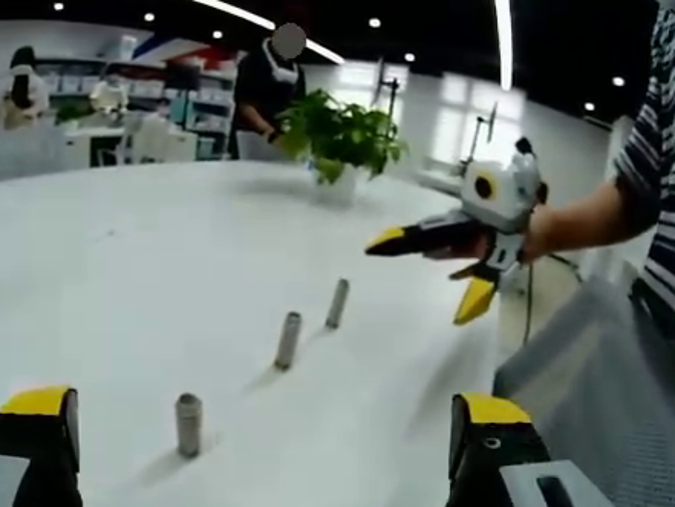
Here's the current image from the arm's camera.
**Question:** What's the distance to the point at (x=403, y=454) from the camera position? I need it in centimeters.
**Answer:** 21.8

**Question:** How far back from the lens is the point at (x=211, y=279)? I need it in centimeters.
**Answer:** 39.7

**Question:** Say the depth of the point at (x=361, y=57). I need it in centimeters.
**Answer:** 464.6

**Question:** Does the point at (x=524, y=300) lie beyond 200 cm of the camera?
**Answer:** yes

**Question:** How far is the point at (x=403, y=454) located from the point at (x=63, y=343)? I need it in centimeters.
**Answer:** 31.0

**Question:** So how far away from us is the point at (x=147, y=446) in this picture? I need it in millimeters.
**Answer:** 163

